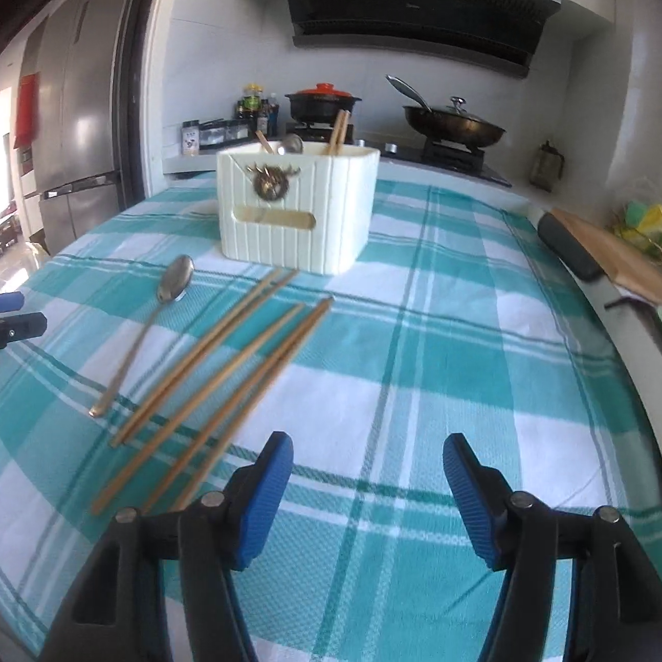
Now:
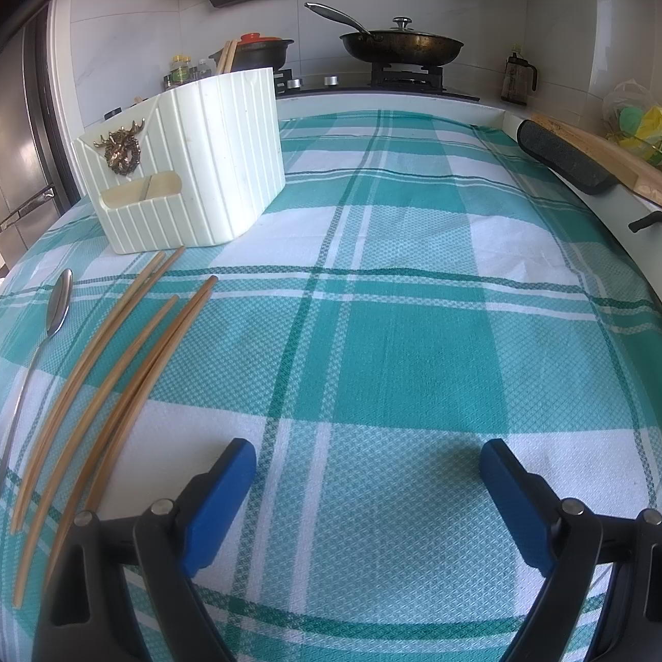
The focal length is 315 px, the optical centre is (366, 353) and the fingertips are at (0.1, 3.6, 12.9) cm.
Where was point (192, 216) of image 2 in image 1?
[313, 250]
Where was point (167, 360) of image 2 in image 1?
[305, 342]
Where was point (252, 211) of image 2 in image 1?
[351, 258]
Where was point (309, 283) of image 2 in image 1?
[398, 315]
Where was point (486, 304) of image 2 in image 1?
[504, 345]
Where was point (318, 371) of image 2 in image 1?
[410, 365]
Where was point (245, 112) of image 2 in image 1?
[364, 185]
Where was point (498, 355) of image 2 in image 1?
[509, 373]
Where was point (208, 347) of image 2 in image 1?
[335, 340]
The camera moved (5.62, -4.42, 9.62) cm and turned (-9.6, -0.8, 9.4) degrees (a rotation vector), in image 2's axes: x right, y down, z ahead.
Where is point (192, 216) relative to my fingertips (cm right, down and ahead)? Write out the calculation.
Match in image 1: (313, 250)
Lens distortion: too large to triangulate
Depth by eye ≈ 18.5 cm
Right of the camera ≈ -12.5 cm
Down from the camera ≈ -9.8 cm
Offset = (right, down, depth) − fingertips = (-12.5, -9.8, 18.5) − (0.1, 3.6, 12.9) = (-12.6, -13.4, 5.6) cm
Between the fingers? no
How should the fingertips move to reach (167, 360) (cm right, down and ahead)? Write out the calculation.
Match in image 1: (305, 342)
Lens distortion: too large to triangulate
Depth by eye ≈ 14.1 cm
Right of the camera ≈ -10.4 cm
Down from the camera ≈ 0.4 cm
Offset = (right, down, depth) − fingertips = (-10.4, 0.4, 14.1) − (0.1, 3.6, 12.9) = (-10.5, -3.2, 1.2) cm
Between the fingers? no
